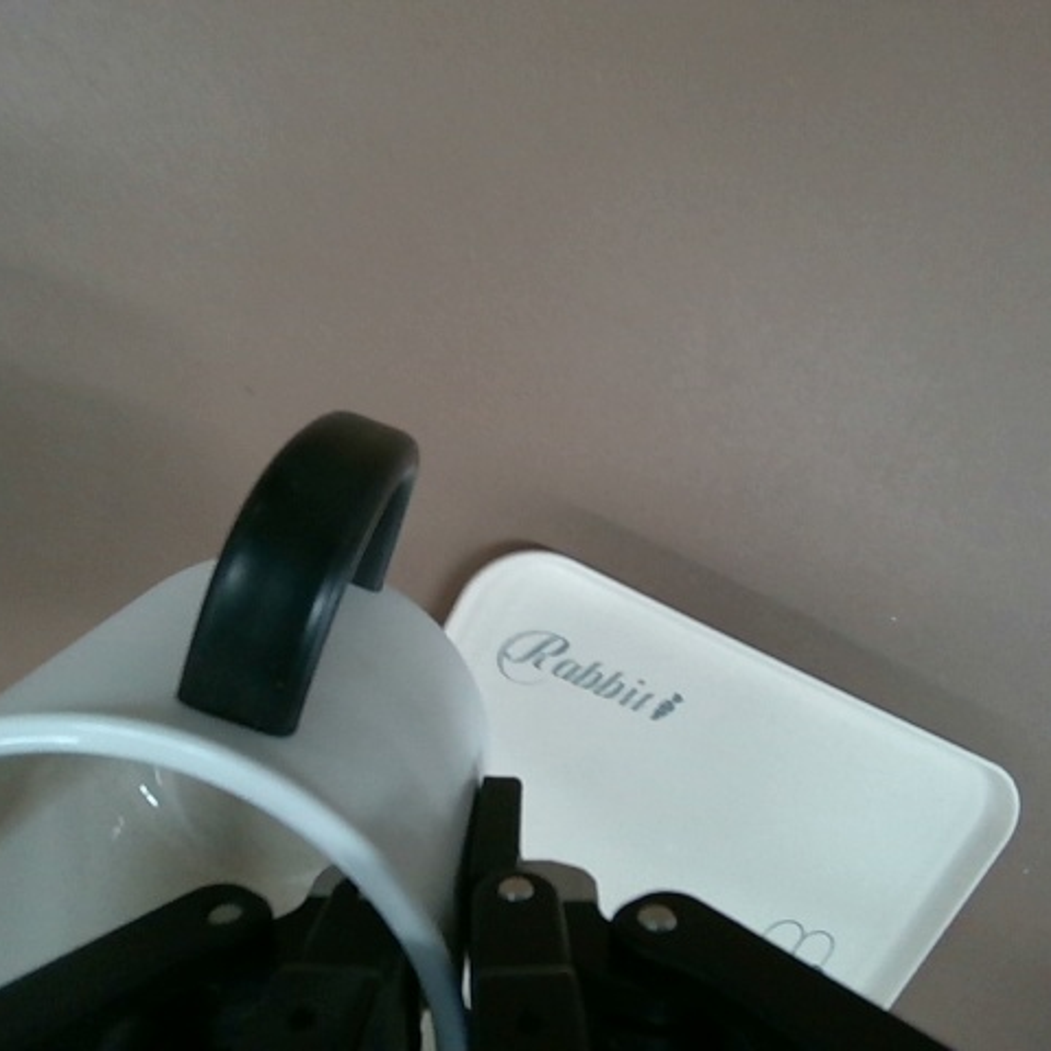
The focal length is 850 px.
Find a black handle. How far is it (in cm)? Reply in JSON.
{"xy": [318, 526], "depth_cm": 10.6}
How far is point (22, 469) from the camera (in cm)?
32.8
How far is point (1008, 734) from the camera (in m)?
0.420
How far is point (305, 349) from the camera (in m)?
0.331
